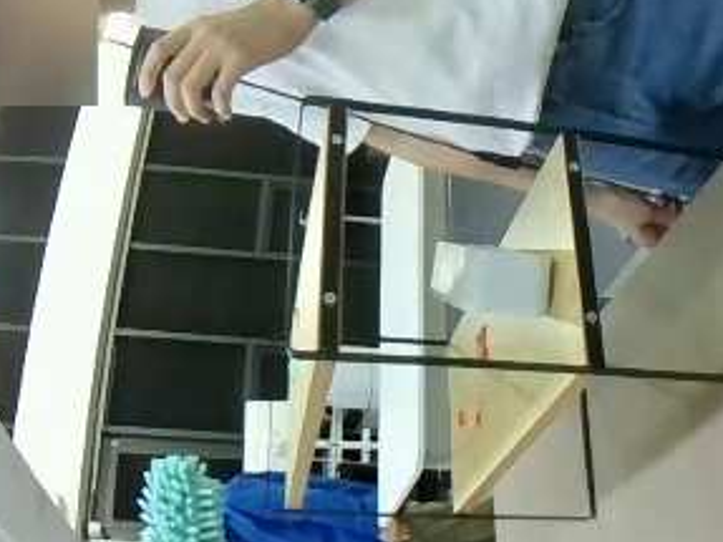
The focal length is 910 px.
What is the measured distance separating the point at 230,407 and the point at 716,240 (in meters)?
5.343

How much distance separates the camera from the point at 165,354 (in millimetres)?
5913

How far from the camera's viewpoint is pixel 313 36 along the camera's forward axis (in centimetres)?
82.3

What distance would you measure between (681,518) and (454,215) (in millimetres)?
1695

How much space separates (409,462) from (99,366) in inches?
158.23

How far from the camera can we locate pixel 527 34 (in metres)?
0.791

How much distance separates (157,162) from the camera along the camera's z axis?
6.157 metres

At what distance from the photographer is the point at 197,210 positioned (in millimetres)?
6117

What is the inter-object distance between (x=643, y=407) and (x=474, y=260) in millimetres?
279

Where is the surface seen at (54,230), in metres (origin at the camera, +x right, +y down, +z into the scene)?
(-2.086, -0.300, 5.890)

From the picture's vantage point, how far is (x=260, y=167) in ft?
20.250

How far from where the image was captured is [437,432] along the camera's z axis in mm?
2116

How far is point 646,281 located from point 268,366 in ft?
16.964

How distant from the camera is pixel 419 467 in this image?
2125 millimetres

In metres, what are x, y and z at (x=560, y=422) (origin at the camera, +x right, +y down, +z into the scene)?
(0.242, 0.185, 1.078)

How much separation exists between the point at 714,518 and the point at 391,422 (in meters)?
1.764

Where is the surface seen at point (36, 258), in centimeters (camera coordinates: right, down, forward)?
(-218.3, -11.9, 580.5)

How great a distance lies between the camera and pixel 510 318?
743 mm
